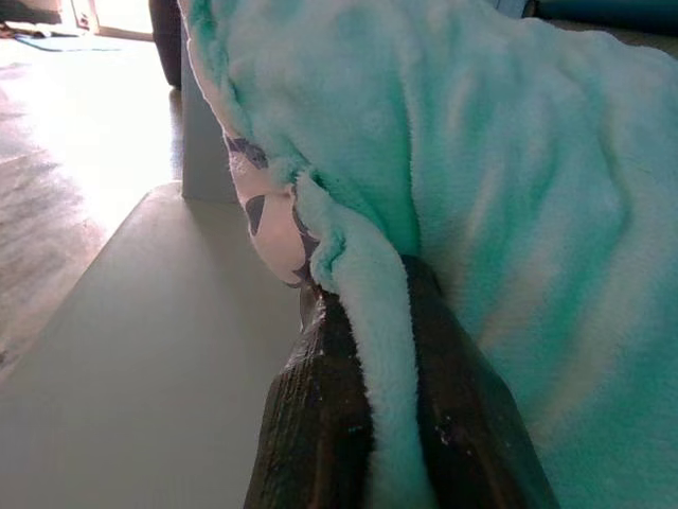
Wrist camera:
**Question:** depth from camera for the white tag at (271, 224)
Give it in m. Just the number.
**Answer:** 0.101

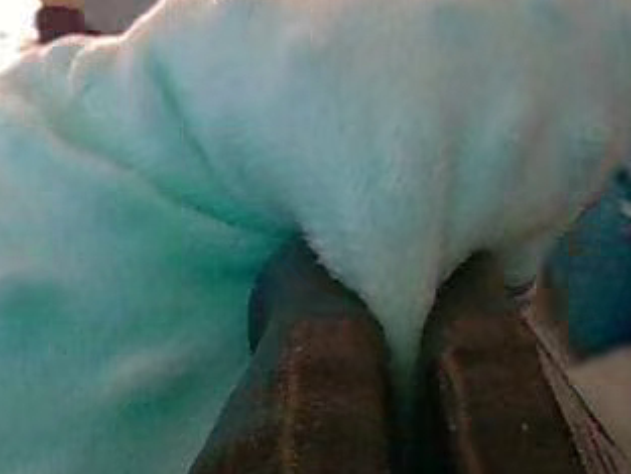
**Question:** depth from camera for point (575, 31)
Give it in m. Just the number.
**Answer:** 0.102

